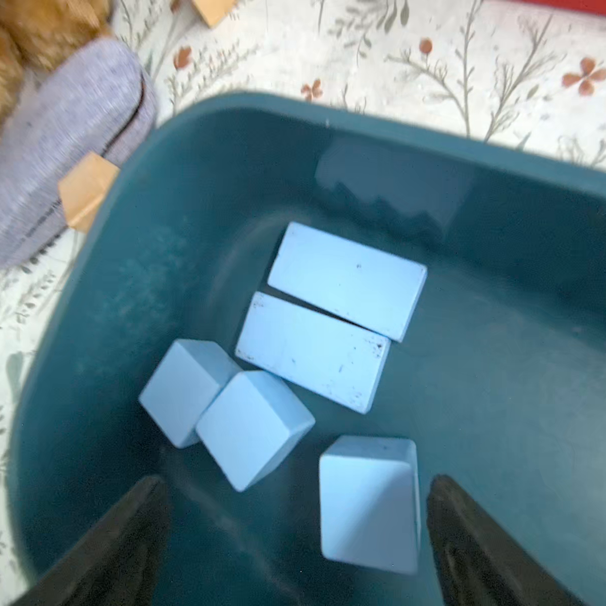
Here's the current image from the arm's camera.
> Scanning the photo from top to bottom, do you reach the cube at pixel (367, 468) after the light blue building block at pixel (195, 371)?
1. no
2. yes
2.
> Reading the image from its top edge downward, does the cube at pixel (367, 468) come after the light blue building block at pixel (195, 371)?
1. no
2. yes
2.
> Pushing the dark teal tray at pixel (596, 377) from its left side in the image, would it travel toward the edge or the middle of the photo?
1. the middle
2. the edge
2.
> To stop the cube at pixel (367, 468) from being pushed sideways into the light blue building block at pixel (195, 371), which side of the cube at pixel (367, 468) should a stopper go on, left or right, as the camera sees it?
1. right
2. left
2.
